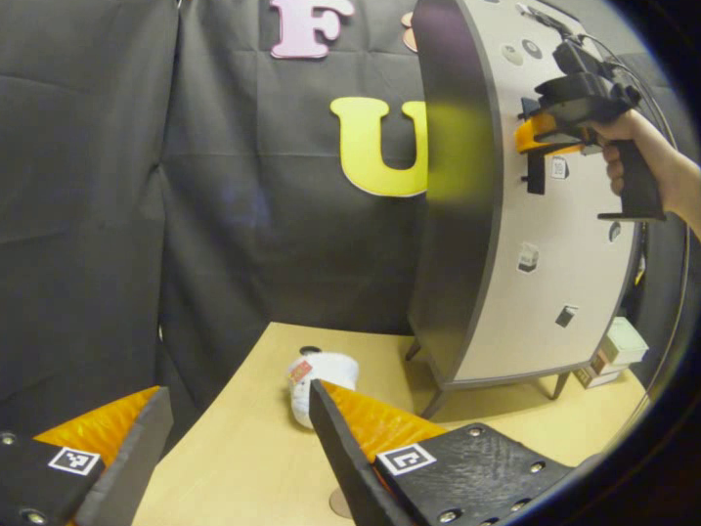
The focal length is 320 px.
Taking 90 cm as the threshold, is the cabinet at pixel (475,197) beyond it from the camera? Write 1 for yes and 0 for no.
0
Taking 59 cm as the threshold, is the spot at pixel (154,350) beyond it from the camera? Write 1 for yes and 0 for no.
1
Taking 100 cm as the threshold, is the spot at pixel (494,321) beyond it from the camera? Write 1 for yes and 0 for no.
0
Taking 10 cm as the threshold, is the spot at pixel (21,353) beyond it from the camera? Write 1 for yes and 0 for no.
1
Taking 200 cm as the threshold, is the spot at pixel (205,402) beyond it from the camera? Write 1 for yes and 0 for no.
0
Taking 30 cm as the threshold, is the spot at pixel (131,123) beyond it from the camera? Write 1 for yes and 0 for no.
1
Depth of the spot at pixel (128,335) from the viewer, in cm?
About 68 cm.
